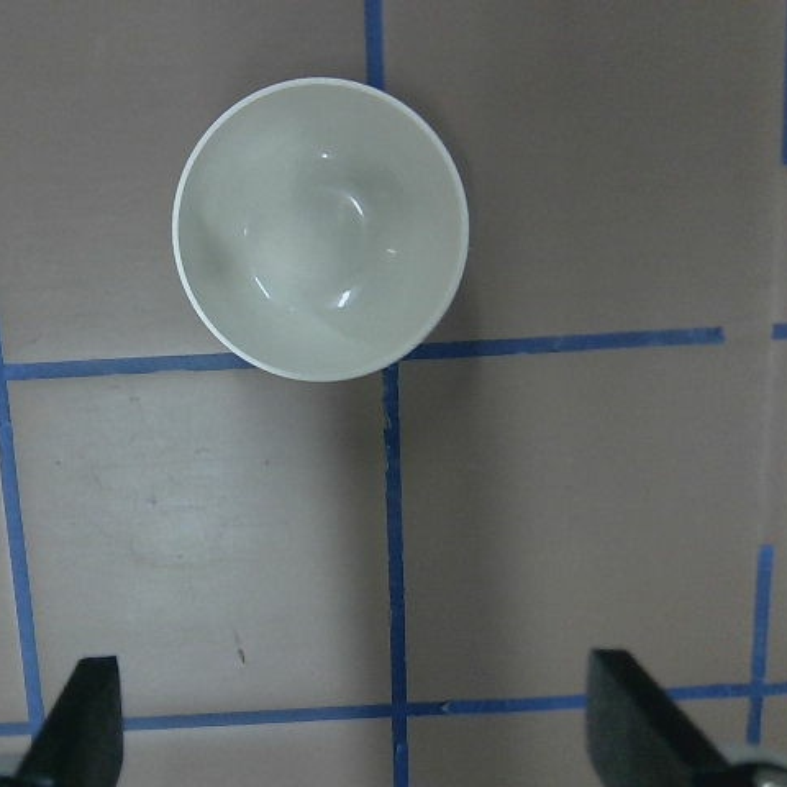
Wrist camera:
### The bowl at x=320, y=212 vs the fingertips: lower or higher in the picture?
In the picture, the bowl at x=320, y=212 appears higher than the fingertips.

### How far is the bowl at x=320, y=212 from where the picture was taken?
45.6 cm, roughly.

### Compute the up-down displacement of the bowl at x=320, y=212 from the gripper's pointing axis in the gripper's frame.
Jog 13.3 cm up.

